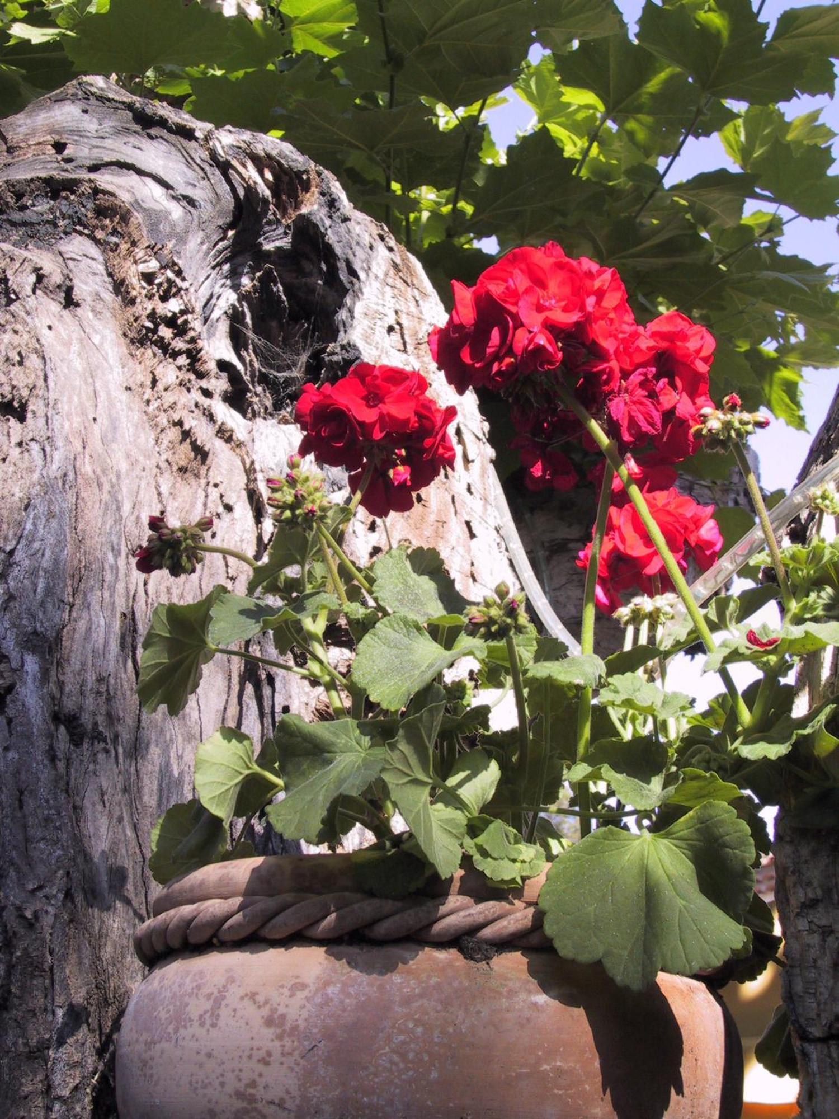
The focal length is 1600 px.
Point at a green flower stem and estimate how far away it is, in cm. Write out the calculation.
Pixel: (589, 640)
Endpoints: (579, 831), (606, 462)
Apparent size = √((606 − 579)² + (831 − 462)²) = 370 px
Real size ≈ 23.1 cm
Depth = focal length × real size ÷ apparent size = 1600 × 23.1 ÷ 370 = 99.9 cm
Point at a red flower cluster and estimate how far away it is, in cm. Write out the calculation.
Pixel: (576, 349)
Endpoints: (455, 306), (710, 405)
Apparent size = √((710 − 455)² + (405 − 306)²) = 274 px
Real size ≈ 17.3 cm
Depth = focal length × real size ÷ apparent size = 1600 × 17.3 ÷ 274 = 101.0 cm
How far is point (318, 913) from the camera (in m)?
0.90
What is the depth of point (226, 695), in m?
1.25
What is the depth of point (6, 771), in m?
1.04
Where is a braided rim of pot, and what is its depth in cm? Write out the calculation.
Pixel: (339, 921)
Endpoints: (134, 934), (540, 917)
Apparent size = √((540 − 134)² + (934 − 917)²) = 406 px
Real size ≈ 22.9 cm
Depth = focal length × real size ÷ apparent size = 1600 × 22.9 ÷ 406 = 90.2 cm
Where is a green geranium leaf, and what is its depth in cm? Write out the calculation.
Pixel: (653, 897)
Endpoints: (546, 931), (749, 866)
Apparent size = √((749 − 546)² + (931 − 866)²) = 213 px
Real size ≈ 11.7 cm
Depth = focal length × real size ÷ apparent size = 1600 × 11.7 ÷ 213 = 87.9 cm
